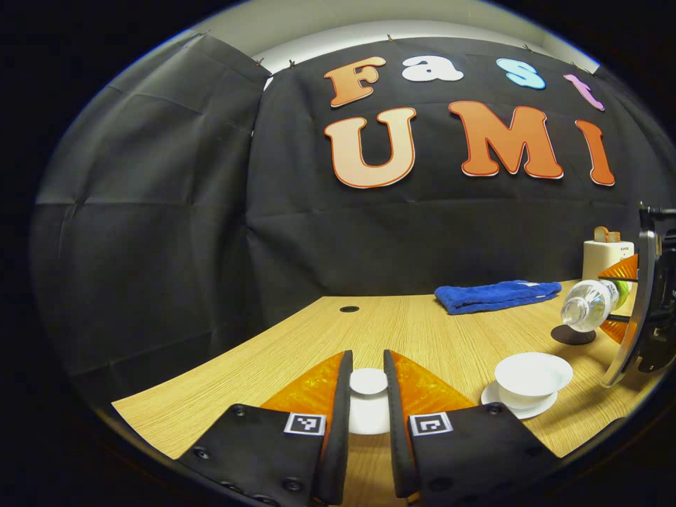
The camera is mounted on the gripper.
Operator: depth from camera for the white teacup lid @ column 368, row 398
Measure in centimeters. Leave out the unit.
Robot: 8.8
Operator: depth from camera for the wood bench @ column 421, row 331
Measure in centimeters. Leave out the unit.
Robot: 42.4
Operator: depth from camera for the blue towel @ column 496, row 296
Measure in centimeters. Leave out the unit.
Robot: 46.7
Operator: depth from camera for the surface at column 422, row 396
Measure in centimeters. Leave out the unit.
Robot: 7.9
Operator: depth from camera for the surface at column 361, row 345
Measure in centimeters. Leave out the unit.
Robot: 38.9
